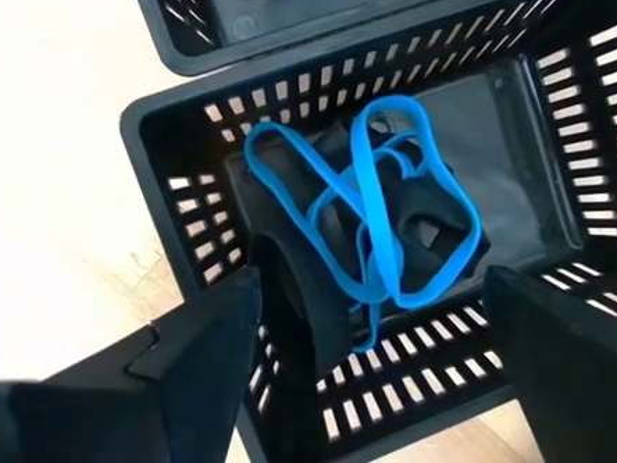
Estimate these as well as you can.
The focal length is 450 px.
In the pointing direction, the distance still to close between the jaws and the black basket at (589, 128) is 67mm.
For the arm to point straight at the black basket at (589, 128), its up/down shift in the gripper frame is 26mm up.
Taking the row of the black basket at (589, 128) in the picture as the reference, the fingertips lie below it.
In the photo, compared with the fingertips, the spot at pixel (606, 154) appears higher.
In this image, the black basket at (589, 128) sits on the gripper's right.
